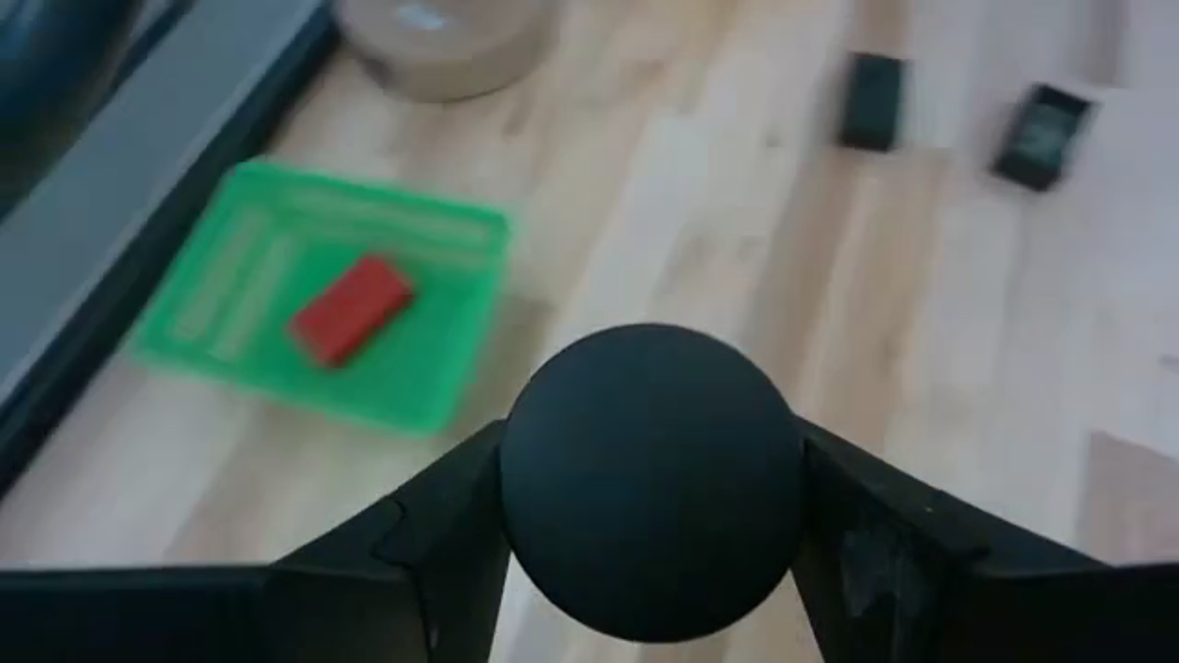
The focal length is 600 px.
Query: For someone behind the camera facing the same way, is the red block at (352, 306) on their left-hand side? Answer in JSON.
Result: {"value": "yes"}
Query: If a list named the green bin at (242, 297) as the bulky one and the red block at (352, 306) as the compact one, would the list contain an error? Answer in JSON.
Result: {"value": "no"}
